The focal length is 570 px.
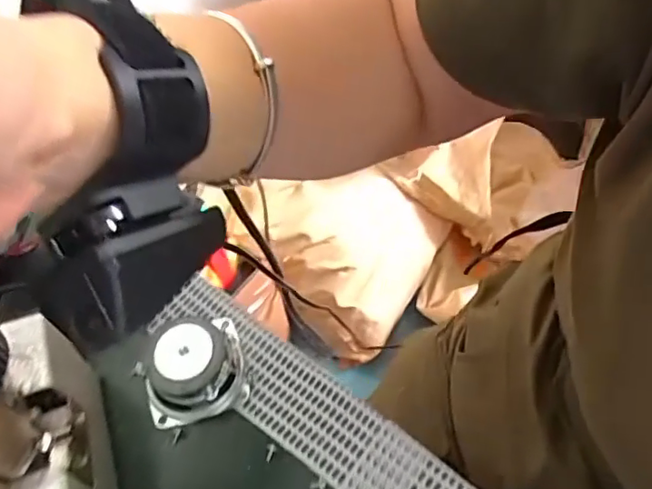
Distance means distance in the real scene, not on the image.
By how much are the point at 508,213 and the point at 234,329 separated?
84.0cm

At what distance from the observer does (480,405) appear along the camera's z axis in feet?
1.200

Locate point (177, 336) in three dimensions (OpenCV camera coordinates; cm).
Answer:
(-8.1, 5.0, 30.8)

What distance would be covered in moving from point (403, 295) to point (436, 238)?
0.407 feet

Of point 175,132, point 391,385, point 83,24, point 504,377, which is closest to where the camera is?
point 83,24

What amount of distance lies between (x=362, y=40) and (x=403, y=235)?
2.594 ft

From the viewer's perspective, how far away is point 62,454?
0.755ft

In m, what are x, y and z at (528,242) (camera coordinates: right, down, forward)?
(0.377, -0.004, 1.052)

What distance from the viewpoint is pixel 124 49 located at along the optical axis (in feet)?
0.498

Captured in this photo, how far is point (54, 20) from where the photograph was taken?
147 mm

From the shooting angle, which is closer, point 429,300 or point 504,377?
point 504,377

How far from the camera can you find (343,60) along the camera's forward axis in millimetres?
253

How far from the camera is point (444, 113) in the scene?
0.278 meters

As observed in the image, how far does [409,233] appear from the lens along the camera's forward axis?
1.031 meters

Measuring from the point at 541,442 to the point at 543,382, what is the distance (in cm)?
3.9

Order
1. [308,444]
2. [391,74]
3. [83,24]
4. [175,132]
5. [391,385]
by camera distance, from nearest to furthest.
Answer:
[83,24]
[175,132]
[391,74]
[308,444]
[391,385]

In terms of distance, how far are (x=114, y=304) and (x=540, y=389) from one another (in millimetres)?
278

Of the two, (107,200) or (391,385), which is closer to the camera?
(107,200)

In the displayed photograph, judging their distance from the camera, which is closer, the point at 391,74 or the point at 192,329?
the point at 391,74

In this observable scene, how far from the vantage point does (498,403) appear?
357 mm

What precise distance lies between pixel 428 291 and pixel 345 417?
827 millimetres

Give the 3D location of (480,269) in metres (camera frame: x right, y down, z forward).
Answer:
(0.303, 0.049, 1.108)

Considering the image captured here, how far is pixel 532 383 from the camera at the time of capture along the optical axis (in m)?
0.351
